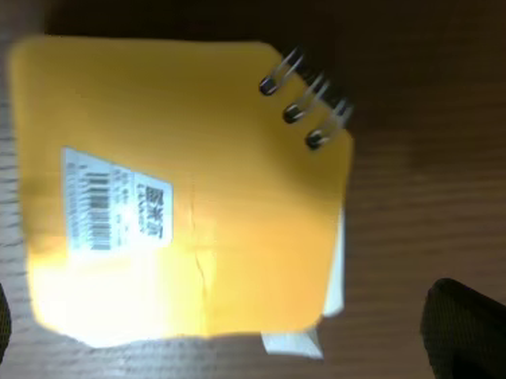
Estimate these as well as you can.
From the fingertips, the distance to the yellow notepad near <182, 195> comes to 0.028 meters.
